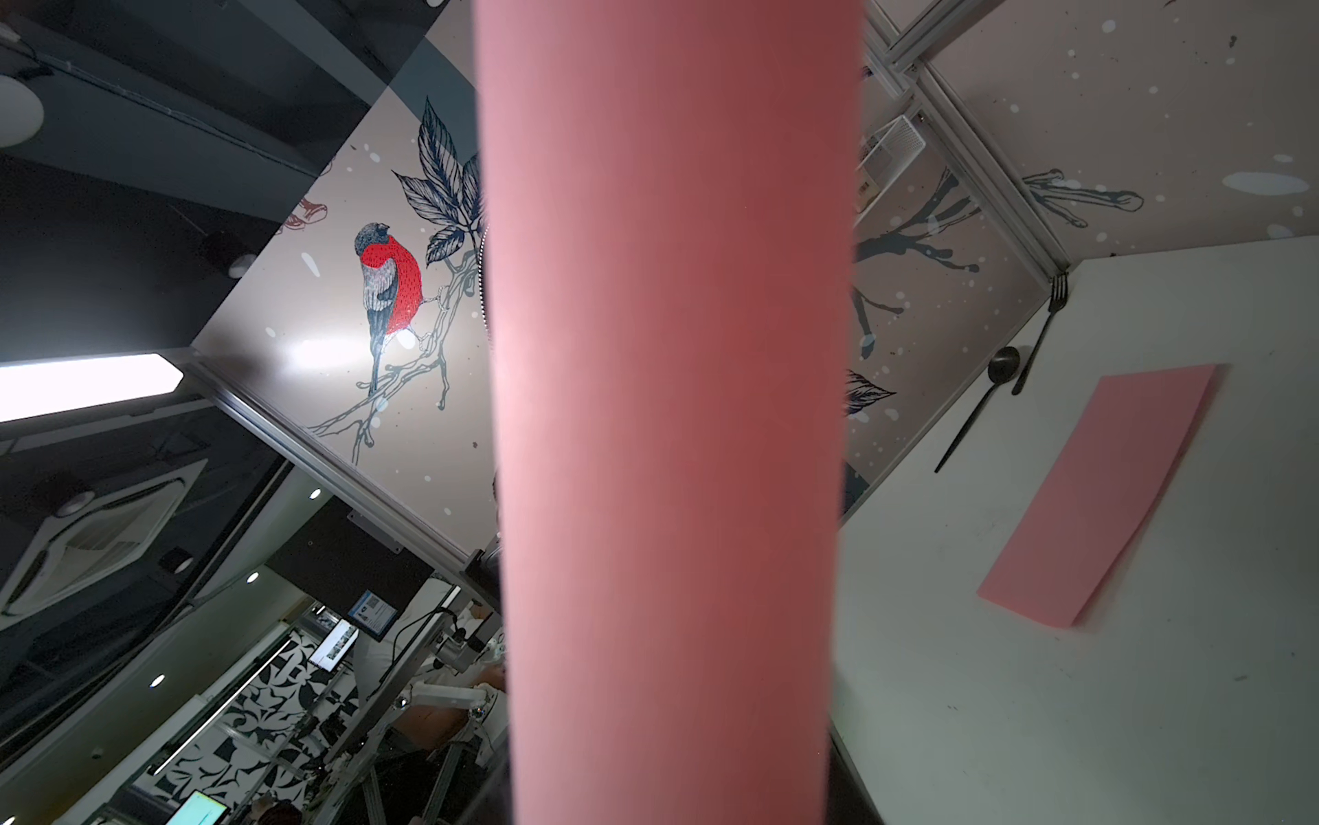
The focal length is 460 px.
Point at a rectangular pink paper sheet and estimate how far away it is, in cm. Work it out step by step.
Pixel: (1087, 511)
Edges: (1025, 616), (1169, 369)
Size in pixels = sqrt((1169 - 1025)**2 + (616 - 369)**2) = 286 px
Actual size ~ 30.1 cm
Distance = focal length * actual size / size in pixels = 460 * 30.1 / 286 = 48.4 cm
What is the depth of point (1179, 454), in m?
0.443
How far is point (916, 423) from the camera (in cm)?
82.4
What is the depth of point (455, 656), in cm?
92.6
